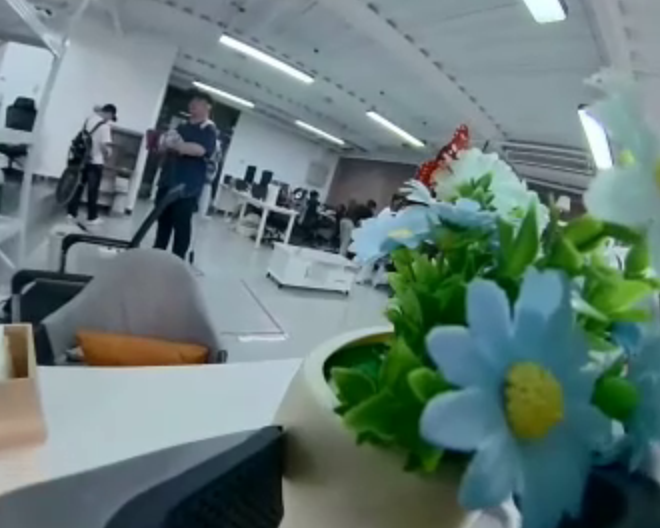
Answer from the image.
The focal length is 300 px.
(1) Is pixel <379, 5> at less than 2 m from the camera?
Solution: No
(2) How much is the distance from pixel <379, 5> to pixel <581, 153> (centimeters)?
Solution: 322.5 cm
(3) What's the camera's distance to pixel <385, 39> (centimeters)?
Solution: 329.3 cm
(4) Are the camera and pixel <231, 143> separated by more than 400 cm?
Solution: Yes
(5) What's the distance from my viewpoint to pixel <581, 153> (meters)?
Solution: 3.129 m
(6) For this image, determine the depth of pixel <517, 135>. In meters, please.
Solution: 3.817 m
